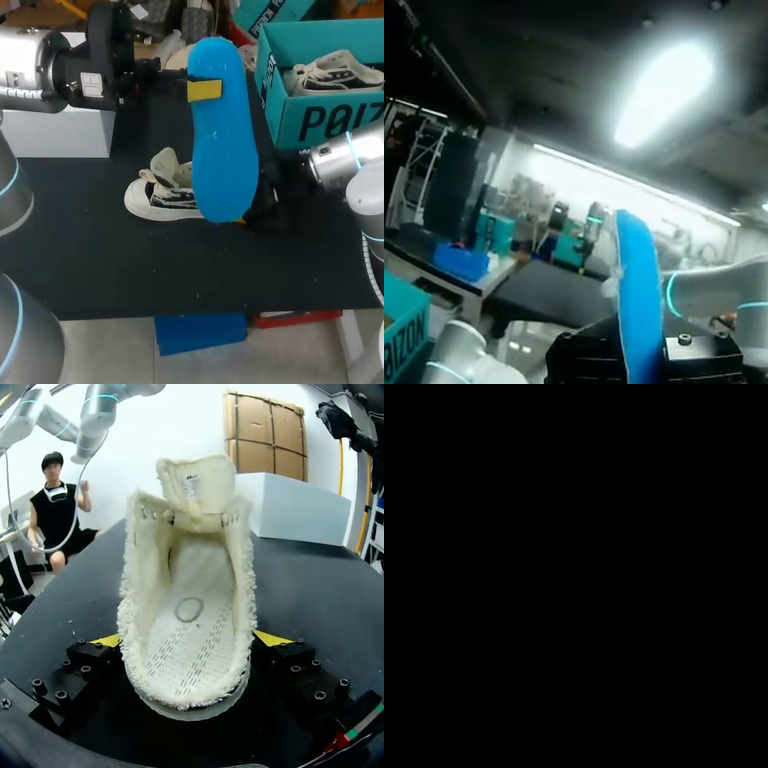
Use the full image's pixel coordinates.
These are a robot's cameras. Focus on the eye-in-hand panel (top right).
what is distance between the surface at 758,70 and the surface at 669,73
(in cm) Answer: ~96.5 cm
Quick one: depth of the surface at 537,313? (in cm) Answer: ~119.9 cm
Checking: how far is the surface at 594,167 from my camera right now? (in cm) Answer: ~609.9 cm
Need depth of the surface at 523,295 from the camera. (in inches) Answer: ~53.3 in
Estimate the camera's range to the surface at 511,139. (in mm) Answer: ~6568 mm
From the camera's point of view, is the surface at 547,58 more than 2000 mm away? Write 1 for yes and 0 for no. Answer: 1
